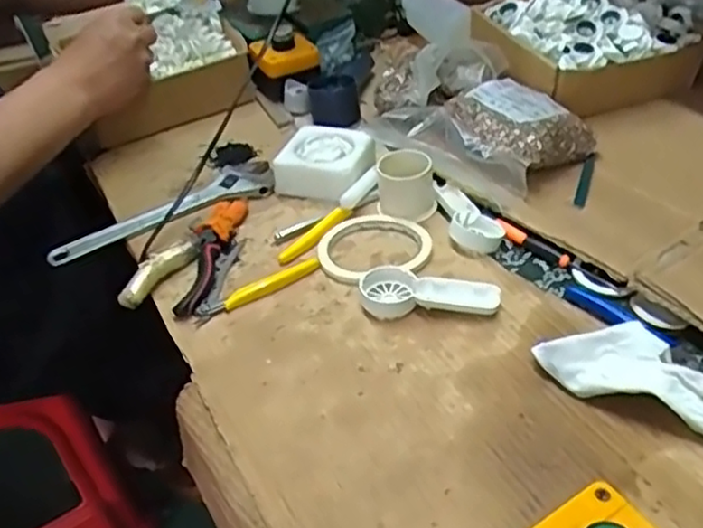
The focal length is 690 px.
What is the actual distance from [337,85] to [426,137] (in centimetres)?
14.5

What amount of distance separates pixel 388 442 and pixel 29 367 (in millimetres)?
533

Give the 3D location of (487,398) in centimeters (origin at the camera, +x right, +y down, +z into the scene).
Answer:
(9.6, 9.5, 48.9)

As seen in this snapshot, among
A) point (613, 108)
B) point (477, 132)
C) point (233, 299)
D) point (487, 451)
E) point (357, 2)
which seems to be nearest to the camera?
point (487, 451)

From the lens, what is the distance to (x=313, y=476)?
454 mm

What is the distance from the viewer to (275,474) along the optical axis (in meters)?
0.458

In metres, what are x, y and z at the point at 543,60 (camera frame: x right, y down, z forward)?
(0.199, -0.211, 0.717)

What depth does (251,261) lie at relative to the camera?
2.069 ft

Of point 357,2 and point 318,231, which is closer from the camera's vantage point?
point 318,231

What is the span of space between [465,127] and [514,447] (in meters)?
0.344

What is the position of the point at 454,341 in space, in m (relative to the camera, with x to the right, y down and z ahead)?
(0.079, 0.060, 0.533)

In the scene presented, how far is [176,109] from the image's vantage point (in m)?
0.803

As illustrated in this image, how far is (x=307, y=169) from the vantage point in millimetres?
694

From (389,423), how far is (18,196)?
0.437 meters

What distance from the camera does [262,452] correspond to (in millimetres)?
474

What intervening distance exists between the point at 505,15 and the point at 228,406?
55.9cm

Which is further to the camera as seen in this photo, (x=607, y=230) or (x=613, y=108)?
(x=613, y=108)

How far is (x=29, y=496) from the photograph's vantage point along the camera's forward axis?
4.303ft

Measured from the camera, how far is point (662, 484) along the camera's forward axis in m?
0.430

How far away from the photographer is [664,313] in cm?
53.6

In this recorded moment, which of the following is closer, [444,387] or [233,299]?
[444,387]

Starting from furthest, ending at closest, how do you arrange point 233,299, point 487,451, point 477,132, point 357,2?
point 357,2
point 477,132
point 233,299
point 487,451

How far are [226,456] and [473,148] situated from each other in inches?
14.66
